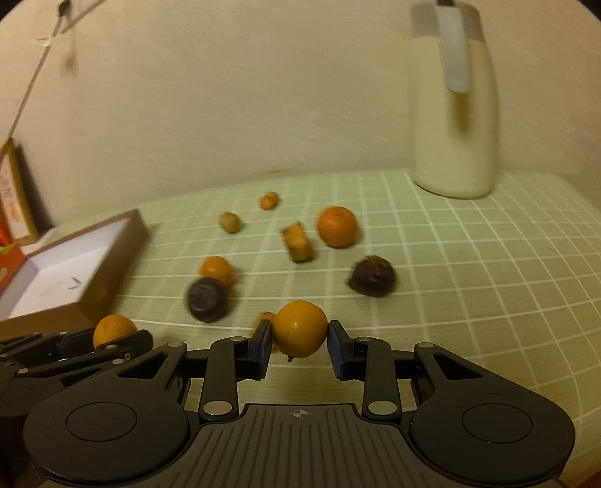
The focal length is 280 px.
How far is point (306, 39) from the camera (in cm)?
33.7
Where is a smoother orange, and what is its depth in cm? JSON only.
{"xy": [216, 266], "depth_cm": 25.4}
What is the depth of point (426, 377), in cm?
7.0
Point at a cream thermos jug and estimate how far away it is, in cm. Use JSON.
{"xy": [453, 100], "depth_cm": 24.9}
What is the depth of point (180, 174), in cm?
50.8
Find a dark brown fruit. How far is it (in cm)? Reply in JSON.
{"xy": [374, 277], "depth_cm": 21.7}
